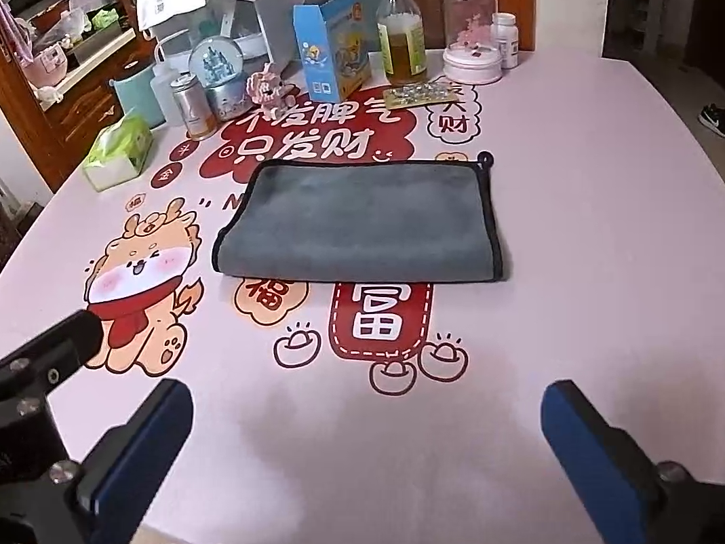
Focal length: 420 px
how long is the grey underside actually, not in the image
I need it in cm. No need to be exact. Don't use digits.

twenty-eight centimetres

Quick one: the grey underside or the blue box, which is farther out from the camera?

the blue box

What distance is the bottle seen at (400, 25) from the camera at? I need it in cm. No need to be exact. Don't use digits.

fifty-eight centimetres

